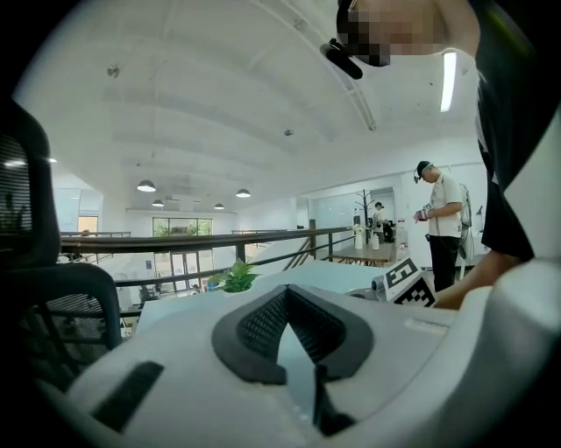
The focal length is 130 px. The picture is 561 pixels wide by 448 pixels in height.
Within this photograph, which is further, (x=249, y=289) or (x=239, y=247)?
(x=239, y=247)

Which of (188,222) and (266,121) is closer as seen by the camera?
(266,121)

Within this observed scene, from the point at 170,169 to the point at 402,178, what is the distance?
7.45 m

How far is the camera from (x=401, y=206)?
317.7 cm

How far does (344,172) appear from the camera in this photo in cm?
324.6

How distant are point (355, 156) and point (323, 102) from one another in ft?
5.08

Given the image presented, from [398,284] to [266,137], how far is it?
4.21 m

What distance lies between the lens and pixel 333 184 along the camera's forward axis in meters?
3.49

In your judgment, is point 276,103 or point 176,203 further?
point 176,203

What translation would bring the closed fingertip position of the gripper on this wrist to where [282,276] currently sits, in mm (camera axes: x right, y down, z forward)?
(-19, 304, 698)

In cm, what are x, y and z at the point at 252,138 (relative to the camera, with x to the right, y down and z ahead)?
(-91.8, -242.1, 343.2)

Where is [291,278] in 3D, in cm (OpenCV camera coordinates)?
(4.4, 35.4, 77.5)

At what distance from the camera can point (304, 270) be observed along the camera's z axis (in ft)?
2.98

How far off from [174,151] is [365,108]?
17.420 feet

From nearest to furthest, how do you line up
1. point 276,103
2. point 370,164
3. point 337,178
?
point 276,103 → point 370,164 → point 337,178

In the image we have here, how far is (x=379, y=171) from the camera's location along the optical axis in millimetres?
2647

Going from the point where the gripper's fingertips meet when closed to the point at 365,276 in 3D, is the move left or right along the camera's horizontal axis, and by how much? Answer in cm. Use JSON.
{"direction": "right", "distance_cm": 49.6}

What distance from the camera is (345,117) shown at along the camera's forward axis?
2.57 m

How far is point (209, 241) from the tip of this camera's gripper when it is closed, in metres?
0.77

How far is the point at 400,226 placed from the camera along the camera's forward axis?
314.2cm

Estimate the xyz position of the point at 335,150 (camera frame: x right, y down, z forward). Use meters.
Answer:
(1.456, -2.052, 3.383)

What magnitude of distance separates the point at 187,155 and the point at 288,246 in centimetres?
440.6

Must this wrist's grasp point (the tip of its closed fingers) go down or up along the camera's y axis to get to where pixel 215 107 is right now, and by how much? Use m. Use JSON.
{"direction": "up", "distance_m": 2.563}

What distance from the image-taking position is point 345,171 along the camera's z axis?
10.592 ft

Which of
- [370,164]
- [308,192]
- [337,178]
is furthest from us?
[308,192]

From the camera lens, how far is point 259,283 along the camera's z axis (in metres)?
0.69

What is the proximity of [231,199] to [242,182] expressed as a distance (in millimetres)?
976
